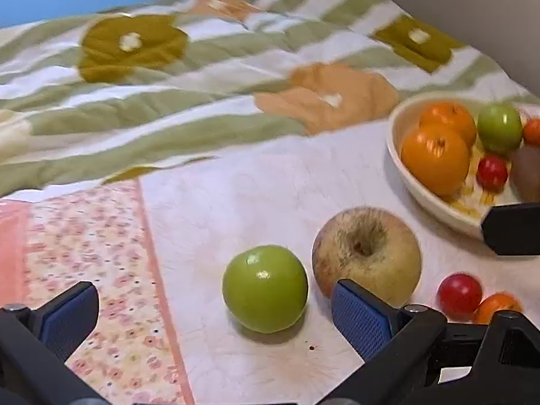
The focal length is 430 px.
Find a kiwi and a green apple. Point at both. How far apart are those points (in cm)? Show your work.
Kiwi: at (534, 179), depth ≈ 30.5 cm
Green apple: at (265, 283), depth ≈ 25.3 cm
Offset across the image ≈ 26.6 cm
Depth offset = 30.5 - 25.3 = 5.2 cm
Distance = √(offset across the image² + depth offset²) = √(26.6² + 5.2²) = 27.1 cm
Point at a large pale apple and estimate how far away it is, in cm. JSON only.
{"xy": [369, 247], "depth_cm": 25.1}
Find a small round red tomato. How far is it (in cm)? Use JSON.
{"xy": [461, 290], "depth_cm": 25.3}
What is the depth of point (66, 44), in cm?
96.7
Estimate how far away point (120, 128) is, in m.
0.774
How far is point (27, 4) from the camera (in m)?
1.261
